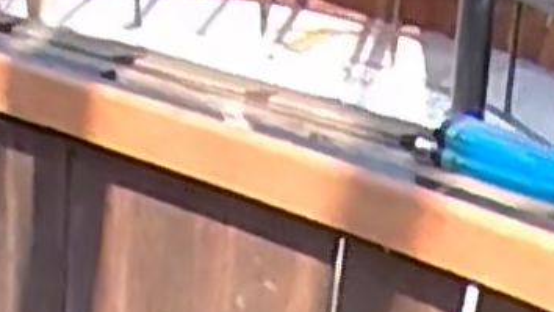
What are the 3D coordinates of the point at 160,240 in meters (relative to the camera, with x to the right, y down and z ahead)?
(-0.071, 0.052, 0.736)

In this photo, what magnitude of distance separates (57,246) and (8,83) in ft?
0.50

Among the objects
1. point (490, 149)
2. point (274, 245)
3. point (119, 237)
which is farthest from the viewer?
point (119, 237)

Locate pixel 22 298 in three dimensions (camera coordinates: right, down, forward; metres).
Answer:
(-0.178, 0.100, 0.844)

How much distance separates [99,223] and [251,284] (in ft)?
0.41

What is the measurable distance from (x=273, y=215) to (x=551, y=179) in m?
0.15

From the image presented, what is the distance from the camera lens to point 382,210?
1.874 ft

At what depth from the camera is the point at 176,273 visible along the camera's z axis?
0.74m

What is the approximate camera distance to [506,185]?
591 millimetres

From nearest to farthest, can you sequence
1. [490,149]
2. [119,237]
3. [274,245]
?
[490,149] → [274,245] → [119,237]

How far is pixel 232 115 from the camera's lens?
25.84 inches

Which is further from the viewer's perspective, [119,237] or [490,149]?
[119,237]

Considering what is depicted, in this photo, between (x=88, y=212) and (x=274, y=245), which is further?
(x=88, y=212)

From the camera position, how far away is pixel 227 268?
28.06 inches

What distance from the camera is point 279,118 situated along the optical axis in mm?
655

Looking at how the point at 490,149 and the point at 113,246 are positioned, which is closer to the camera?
the point at 490,149

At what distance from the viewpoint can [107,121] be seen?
2.147 feet

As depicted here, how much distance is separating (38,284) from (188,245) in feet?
0.51

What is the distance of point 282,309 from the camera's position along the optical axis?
697 mm

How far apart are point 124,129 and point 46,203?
169mm

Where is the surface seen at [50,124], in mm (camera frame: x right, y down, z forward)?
(-134, -18, 718)

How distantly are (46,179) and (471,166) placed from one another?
1.020ft

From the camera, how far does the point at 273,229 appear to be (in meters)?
0.66
